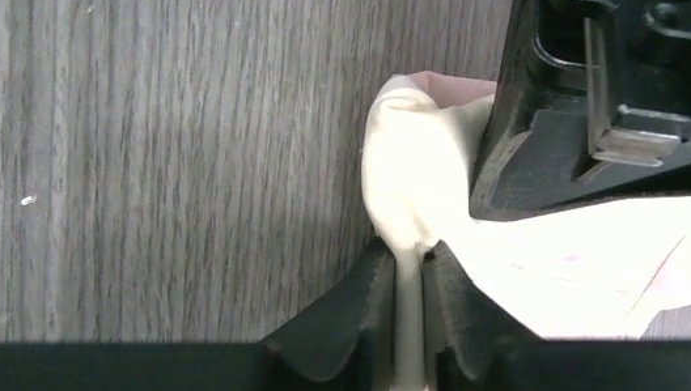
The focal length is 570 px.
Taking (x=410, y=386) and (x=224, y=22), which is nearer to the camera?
(x=224, y=22)

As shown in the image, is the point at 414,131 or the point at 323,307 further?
the point at 414,131

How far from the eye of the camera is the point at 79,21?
0.108 metres

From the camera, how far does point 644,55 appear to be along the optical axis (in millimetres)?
61

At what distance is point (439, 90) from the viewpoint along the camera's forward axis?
0.145 metres

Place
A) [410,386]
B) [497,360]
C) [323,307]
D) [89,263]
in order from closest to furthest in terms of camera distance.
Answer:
[497,360]
[323,307]
[89,263]
[410,386]

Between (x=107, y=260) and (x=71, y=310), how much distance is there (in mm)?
11

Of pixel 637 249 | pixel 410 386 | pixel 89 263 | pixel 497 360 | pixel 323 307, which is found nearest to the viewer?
pixel 497 360

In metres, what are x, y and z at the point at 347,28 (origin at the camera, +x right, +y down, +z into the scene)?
(0.001, -0.040, 0.135)

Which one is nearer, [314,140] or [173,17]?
[173,17]

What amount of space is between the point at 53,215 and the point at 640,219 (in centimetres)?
19.5

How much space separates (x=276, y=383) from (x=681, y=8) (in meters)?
0.058

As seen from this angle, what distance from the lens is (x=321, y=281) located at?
147 millimetres

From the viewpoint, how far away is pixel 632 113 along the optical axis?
5.9cm

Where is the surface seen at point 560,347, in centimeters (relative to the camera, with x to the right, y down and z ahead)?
(1.3, 0.9, 3.4)

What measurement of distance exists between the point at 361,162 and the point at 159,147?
4.9 cm

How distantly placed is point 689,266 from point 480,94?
14.9cm

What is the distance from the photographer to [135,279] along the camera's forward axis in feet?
0.404

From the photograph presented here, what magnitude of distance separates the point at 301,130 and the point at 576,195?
6.9 cm

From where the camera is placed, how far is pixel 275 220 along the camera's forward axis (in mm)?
137

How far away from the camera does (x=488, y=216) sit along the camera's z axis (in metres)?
0.154

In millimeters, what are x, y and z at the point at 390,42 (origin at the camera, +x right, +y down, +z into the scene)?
(12, -39, 142)

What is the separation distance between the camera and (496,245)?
6.77 inches
